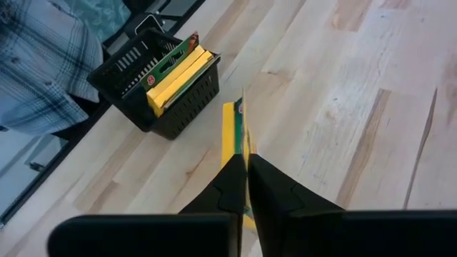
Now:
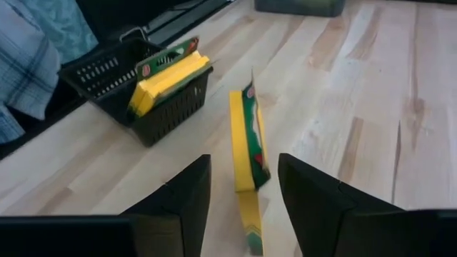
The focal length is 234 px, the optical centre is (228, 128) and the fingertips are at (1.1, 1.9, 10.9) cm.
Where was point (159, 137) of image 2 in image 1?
[180, 130]
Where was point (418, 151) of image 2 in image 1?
[452, 125]
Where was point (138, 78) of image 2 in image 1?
[146, 89]
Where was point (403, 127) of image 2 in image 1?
[439, 96]
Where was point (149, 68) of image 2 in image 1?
[153, 78]
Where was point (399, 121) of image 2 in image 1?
[436, 88]
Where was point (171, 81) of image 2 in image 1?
[175, 88]
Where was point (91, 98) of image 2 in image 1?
[115, 101]
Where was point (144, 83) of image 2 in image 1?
[152, 91]
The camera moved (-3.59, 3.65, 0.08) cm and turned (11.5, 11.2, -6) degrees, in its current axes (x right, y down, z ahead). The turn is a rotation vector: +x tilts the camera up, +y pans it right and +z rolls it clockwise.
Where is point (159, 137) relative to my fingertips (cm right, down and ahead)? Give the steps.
In image 1: (180, 130)
Lens distortion: small
Corrected for the turn = (180, 130) rotated by (-11.5, -11.2, 6) degrees = (125, 171)
Disparity in x = 125 - 159 = -34 px
Pixels from centre = 125 - 228 = -103 px
Depth = (focal length * move right - pixels from centre * move ahead) / disparity = (234 * (-3.59) - (-103) * 0.08) / (-34) = (-840.06 - (-8.24)) / (-34) = -831.82 / (-34) = 24.5 cm
Right of the camera = (x - centre x) * depth / focal length = (159 - 228) * 24.5 / 234 = -7.2 cm
Down from the camera = (y - centre y) * depth / focal length = (137 - 128) * 24.5 / 234 = 0.9 cm
From the fingertips = (right, down, depth) - fingertips = (-7.2, 0.9, 24.5) - (1.1, 1.9, 10.9) = (-8.3, -1.0, 13.6) cm
Is that point where the fingertips would close? no
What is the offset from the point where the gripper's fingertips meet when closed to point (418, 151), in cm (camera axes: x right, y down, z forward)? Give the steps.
In image 1: (452, 125)
Lens distortion: small
Corrected for the turn = (452, 125) rotated by (-11.5, -11.2, 6) degrees = (379, 188)
Disparity in x = 379 - 418 = -39 px
Pixels from centre = 379 - 228 = 151 px
Depth = (focal length * move right - pixels from centre * move ahead) / disparity = (234 * (-3.59) - 151 * 0.08) / (-39) = (-840.06 - 12.08) / (-39) = -852.14 / (-39) = 21.8 cm
Right of the camera ≈ 17.9 cm
Down from the camera ≈ 2.1 cm
From the fingertips = (right, down, depth) - fingertips = (17.9, 2.1, 21.8) - (1.1, 1.9, 10.9) = (16.8, 0.2, 10.9) cm
Is that point where the fingertips would close? no
